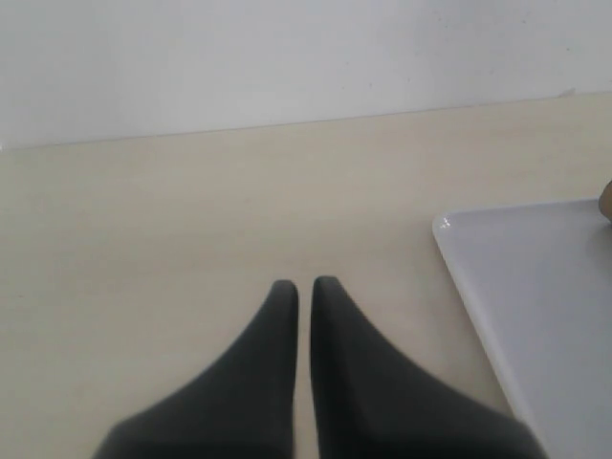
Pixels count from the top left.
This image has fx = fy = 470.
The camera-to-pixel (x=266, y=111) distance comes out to 65 cm.
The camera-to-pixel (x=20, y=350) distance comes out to 36 cm.
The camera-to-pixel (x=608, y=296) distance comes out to 35 cm.
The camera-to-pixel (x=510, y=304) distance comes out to 35 cm.
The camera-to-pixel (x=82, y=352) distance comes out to 36 cm.
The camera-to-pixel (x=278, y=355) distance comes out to 8 cm.
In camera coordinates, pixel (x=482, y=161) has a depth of 53 cm.
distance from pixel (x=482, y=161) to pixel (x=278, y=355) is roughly 50 cm
